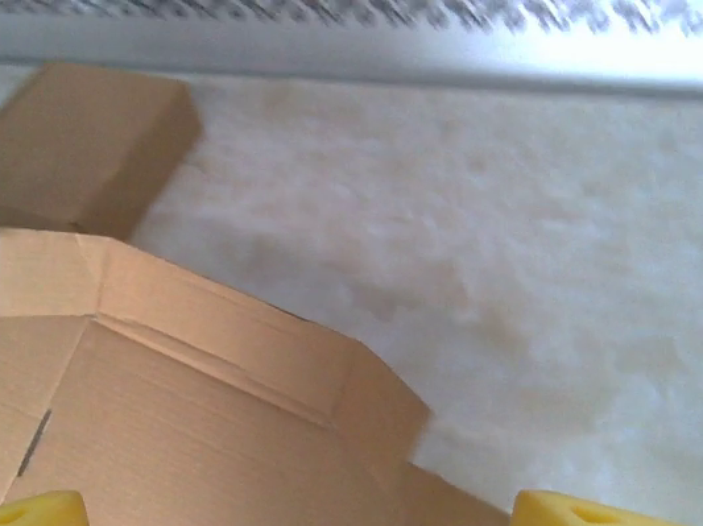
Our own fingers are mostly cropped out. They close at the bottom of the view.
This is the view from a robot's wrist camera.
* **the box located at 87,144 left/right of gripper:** Left
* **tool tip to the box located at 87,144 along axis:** 13.7 inches
